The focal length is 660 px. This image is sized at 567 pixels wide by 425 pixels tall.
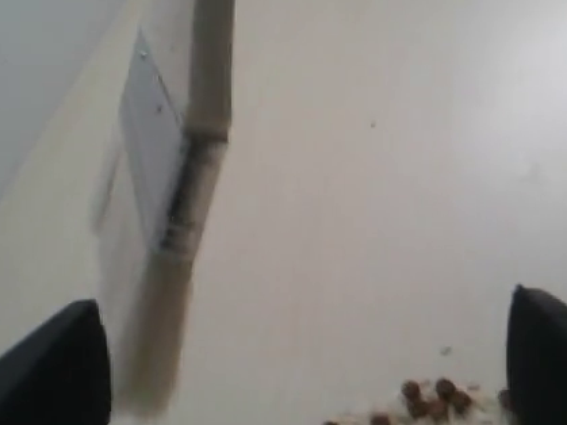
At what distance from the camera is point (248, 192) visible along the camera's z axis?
1.361 feet

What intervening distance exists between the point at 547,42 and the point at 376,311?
18.4 cm

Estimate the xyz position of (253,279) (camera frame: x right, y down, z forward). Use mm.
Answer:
(-16, 36, 362)

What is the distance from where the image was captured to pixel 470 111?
359 millimetres

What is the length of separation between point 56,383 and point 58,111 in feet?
1.981

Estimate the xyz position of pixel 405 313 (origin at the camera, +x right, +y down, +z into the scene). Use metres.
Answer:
(0.054, 0.044, 0.298)

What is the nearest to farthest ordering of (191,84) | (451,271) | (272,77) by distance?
(191,84) < (451,271) < (272,77)

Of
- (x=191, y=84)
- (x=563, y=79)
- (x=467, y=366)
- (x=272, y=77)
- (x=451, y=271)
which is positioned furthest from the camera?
(x=272, y=77)

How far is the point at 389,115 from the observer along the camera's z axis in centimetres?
39.3

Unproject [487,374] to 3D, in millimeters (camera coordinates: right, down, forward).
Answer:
(79, 62, 261)

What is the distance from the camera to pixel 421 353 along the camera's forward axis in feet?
0.922

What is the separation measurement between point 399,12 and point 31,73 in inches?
14.76

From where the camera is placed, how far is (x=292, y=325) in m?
0.327

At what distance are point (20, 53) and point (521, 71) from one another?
18.92 inches

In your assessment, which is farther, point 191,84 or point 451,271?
point 451,271

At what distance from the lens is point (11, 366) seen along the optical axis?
3.75 inches

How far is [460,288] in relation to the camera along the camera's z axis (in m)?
0.291

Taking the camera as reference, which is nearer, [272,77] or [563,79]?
[563,79]

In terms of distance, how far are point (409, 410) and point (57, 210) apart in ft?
1.153

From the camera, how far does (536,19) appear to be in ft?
1.252

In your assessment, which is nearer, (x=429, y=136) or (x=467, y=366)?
(x=467, y=366)

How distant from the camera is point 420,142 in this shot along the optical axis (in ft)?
1.194

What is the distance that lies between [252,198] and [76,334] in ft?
1.004
